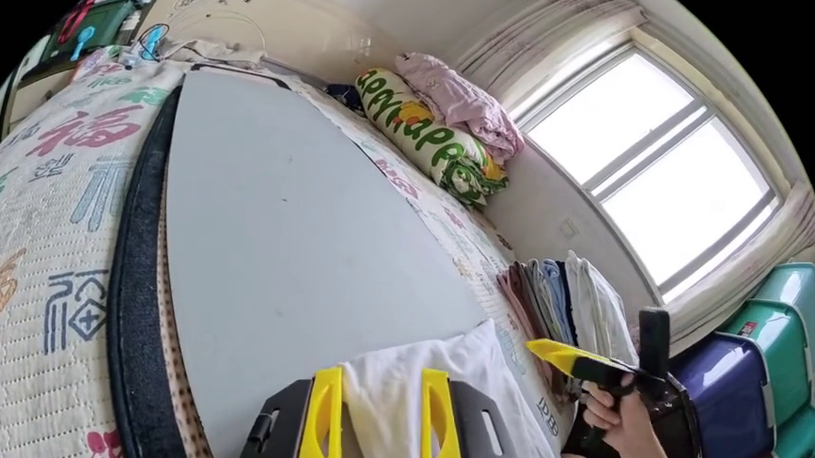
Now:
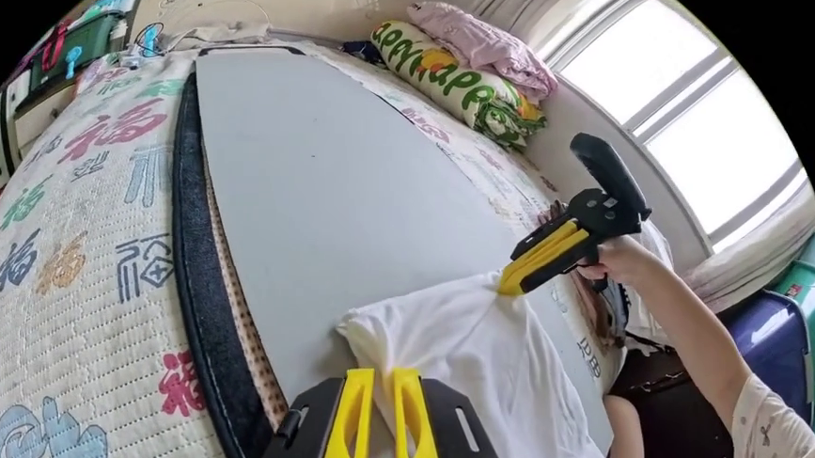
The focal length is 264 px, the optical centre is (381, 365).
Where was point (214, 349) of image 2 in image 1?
[146, 435]
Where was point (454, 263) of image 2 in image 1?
[422, 332]
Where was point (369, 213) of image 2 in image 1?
[336, 272]
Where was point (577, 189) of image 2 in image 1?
[531, 247]
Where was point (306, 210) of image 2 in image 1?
[267, 262]
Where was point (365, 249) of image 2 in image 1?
[329, 315]
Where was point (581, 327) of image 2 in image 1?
[539, 388]
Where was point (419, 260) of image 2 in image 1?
[387, 329]
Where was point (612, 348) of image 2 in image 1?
[566, 404]
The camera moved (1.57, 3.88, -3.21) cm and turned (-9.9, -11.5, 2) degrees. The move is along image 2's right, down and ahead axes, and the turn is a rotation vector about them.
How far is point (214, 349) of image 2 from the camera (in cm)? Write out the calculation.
Same point in image 1: (146, 435)
Lens distortion: too large to triangulate
Depth by eye ~ 19.7 cm
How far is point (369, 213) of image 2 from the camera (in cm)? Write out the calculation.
Same point in image 1: (336, 272)
Lens distortion: too large to triangulate
Depth by eye ~ 32.1 cm
